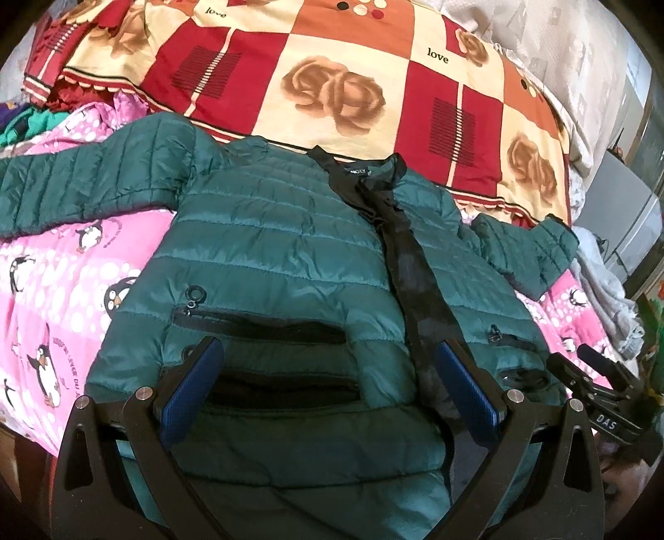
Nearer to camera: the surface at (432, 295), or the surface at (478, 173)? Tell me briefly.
That would be the surface at (432, 295).
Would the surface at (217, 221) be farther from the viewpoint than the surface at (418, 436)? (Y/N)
Y
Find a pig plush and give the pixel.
The camera can't see the pig plush from here.
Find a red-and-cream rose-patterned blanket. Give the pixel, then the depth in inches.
(332, 83), 15.9in
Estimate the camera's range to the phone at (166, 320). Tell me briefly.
This photo doesn't show any phone.
